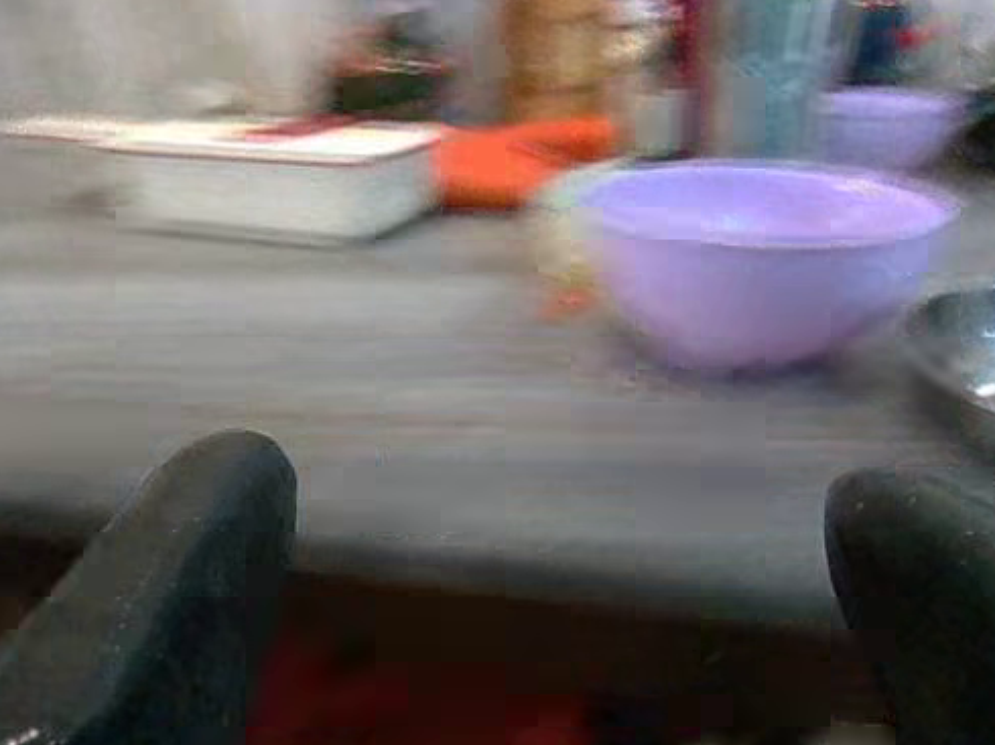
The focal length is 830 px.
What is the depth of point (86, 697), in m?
0.056
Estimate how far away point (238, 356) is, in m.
0.325
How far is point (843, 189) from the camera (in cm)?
35.7
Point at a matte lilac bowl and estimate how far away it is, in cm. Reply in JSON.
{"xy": [738, 262], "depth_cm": 28.4}
